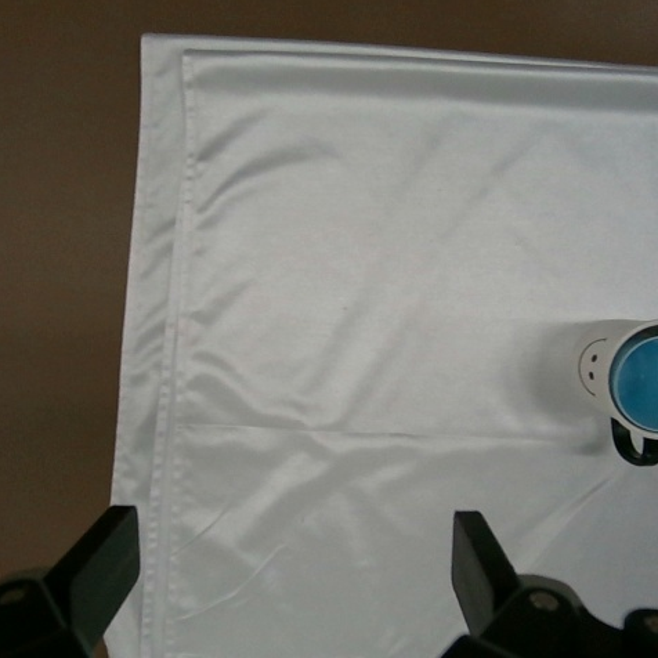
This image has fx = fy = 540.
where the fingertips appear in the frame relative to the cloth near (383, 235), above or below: below
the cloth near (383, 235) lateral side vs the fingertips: right
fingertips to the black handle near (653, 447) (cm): 38.5
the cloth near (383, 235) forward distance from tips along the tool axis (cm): 35.4
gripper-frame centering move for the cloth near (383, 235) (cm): right: 6.0, up: 12.3
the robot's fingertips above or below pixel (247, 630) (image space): above
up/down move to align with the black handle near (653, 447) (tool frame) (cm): down: 5.5
